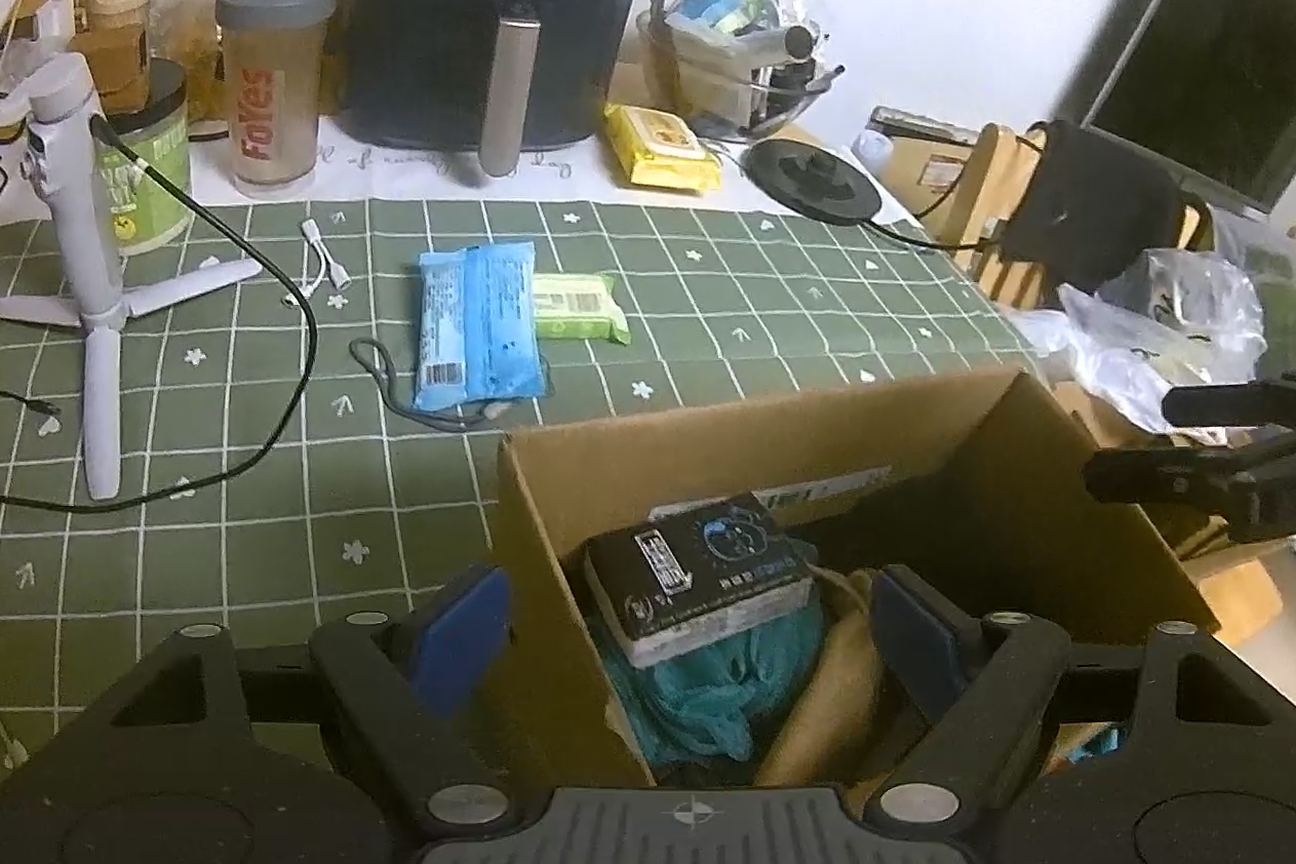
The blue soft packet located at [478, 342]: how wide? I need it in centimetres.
That'd be about 7cm.
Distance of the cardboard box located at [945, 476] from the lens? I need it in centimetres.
38cm, roughly.
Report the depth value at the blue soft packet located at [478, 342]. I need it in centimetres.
45cm, roughly.
